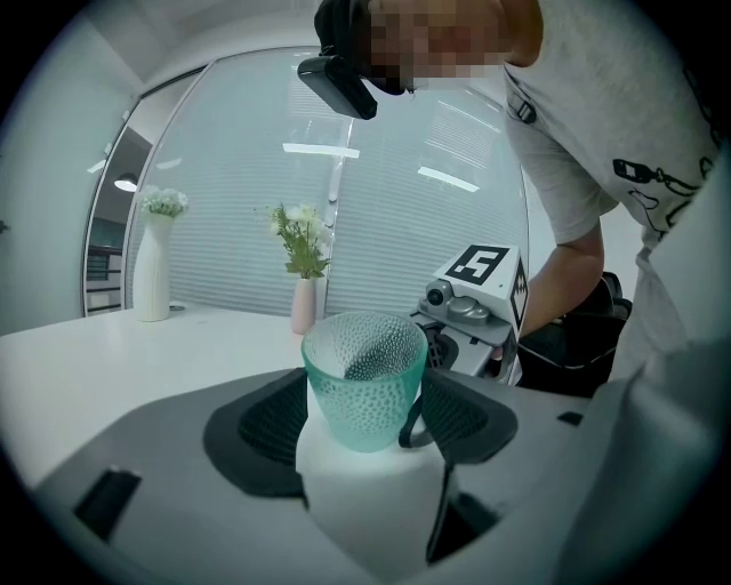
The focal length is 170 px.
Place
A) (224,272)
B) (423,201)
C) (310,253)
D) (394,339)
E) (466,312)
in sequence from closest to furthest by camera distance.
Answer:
(394,339) < (466,312) < (310,253) < (224,272) < (423,201)

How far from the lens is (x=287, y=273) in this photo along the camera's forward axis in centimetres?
58.5

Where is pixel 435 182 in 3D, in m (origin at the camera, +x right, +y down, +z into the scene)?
(0.307, -0.469, 0.646)

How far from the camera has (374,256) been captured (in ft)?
2.08

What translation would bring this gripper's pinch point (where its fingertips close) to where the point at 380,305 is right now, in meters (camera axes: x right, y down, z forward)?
(0.052, 0.007, 0.543)

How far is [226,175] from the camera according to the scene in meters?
0.51

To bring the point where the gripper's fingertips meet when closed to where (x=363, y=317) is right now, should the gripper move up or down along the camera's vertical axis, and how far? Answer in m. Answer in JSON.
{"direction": "up", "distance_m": 0.036}

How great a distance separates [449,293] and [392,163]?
2.271 feet

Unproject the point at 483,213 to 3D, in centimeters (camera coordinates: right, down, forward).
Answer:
(57.5, -37.3, 69.8)

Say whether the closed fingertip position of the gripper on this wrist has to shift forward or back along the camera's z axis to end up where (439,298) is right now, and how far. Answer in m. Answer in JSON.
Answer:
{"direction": "forward", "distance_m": 0.050}

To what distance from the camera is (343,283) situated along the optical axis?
624 millimetres

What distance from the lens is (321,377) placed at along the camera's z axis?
7.3cm

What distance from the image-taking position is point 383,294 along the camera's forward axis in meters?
0.65

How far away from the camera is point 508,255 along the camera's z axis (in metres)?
0.12

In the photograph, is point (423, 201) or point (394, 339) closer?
point (394, 339)

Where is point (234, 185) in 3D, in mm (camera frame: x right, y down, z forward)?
(-514, -412, 521)

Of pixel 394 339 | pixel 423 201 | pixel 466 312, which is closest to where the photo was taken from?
pixel 394 339

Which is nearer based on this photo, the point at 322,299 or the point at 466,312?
the point at 466,312

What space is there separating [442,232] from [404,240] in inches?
7.07

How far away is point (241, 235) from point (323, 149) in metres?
0.47

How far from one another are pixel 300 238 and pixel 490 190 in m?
0.94

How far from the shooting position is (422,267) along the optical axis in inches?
26.28

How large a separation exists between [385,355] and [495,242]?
0.92 meters

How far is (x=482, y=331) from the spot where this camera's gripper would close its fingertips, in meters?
0.09

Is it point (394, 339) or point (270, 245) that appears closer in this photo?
point (394, 339)

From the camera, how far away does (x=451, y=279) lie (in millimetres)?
156

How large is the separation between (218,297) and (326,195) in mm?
567
